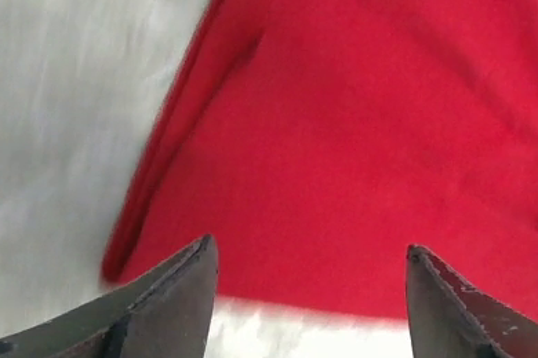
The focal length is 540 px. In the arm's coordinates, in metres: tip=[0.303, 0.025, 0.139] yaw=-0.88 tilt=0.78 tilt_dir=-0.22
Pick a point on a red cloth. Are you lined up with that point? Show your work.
Red cloth: pixel (384, 91)
Going straight down, the gripper lands at: (145, 132)
Error right in the picture ≈ 0.139 m
Error up in the picture ≈ -0.002 m
Picture right, in the arm's axes = (cos(yaw), sin(yaw)) = (cos(-0.88), sin(-0.88)) = (0.637, -0.771)
Picture up, in the arm's axes = (-sin(yaw), cos(yaw)) = (0.771, 0.637)
Move = error right × picture right + error up × picture up = 0.139 × (0.637, -0.771) + (-0.002) × (0.771, 0.637) = (0.087, -0.108) m
Target = tip + move = (0.303, 0.025) + (0.087, -0.108) = (0.390, -0.083) m
Distance to move = √(0.087² + (-0.108)²) = 0.139 m
Lined up (within 0.02 m)? 0.139 ≥ 0.02, so no
